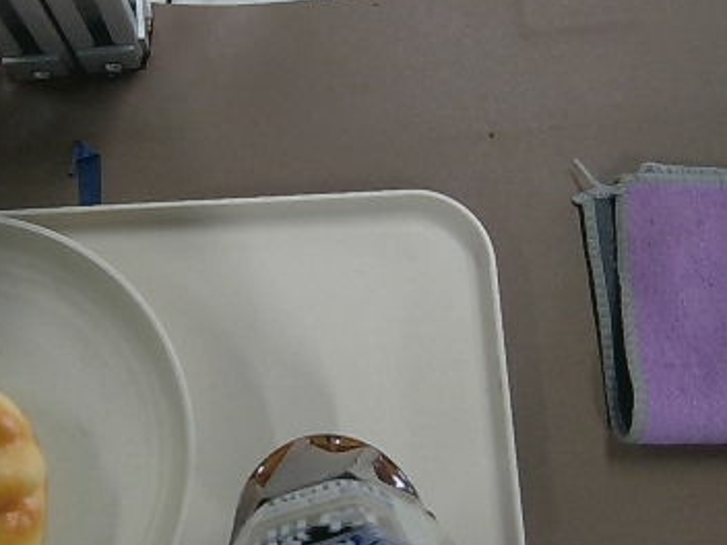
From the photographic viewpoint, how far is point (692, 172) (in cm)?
43.4

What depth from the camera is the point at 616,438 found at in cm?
41.8

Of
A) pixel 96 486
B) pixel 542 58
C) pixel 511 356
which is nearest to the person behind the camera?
pixel 96 486

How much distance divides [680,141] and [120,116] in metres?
0.258

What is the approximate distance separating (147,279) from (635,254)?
213 millimetres

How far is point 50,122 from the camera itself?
0.431 meters

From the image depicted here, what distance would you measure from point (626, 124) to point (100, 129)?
24.3cm

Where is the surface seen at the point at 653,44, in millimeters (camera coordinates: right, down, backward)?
(136, -108, -456)

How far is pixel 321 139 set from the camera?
0.438 metres

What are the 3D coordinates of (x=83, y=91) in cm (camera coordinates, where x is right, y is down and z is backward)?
(-13.1, -8.5, -43.5)

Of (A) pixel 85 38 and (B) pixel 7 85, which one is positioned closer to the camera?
(A) pixel 85 38

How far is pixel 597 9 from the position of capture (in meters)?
0.458

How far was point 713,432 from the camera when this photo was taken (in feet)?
1.316

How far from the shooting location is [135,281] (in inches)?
16.40

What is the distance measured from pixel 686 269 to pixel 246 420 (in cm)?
19.9

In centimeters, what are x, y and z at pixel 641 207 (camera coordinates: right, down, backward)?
(12.1, -2.9, -42.8)

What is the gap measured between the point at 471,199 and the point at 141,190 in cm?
15.0

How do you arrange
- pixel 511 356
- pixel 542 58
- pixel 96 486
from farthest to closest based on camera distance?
pixel 542 58
pixel 511 356
pixel 96 486

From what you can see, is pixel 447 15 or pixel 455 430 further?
pixel 447 15

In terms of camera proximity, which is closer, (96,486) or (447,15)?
(96,486)

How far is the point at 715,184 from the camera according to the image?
0.431m

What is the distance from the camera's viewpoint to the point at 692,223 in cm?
42.7

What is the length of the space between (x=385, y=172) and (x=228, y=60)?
0.300ft
